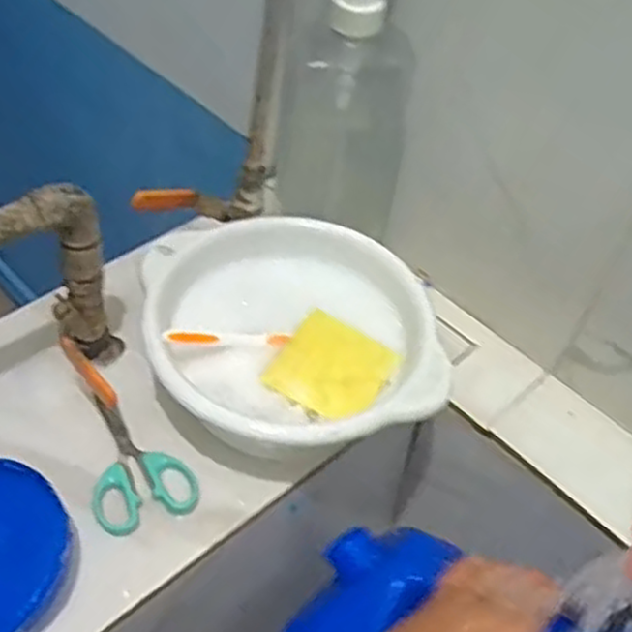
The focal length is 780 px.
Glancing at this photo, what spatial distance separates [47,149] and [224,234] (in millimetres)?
1083

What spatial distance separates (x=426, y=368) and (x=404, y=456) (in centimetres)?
18.3

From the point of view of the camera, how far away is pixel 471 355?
64.6 centimetres

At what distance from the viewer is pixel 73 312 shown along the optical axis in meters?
0.54

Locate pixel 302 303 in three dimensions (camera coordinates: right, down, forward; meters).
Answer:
(-0.011, -0.009, 0.599)

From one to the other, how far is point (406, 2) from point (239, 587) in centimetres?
44.2

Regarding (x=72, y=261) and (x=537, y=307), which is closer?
(x=72, y=261)

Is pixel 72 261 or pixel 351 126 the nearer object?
pixel 72 261

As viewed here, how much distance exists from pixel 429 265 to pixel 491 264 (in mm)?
66

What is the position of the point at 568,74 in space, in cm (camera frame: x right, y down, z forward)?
(15.7, -15.1, 50.7)

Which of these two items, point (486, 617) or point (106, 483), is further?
point (106, 483)

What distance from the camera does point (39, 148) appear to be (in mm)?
1525

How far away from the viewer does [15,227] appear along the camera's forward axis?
0.46 m

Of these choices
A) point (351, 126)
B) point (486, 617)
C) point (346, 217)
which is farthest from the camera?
point (346, 217)

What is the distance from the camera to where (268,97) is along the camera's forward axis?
551mm

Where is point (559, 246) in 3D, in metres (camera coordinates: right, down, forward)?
(0.175, -0.049, 0.575)

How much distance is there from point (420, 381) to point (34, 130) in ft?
4.01

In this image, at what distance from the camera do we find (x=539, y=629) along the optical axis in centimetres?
41.2

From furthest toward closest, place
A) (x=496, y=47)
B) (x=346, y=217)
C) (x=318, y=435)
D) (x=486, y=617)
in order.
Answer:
(x=346, y=217) > (x=496, y=47) > (x=318, y=435) > (x=486, y=617)

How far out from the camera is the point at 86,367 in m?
0.51

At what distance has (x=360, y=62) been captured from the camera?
21.72 inches

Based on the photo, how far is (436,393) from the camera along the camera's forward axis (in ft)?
1.69

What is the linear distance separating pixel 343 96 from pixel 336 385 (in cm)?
20.8
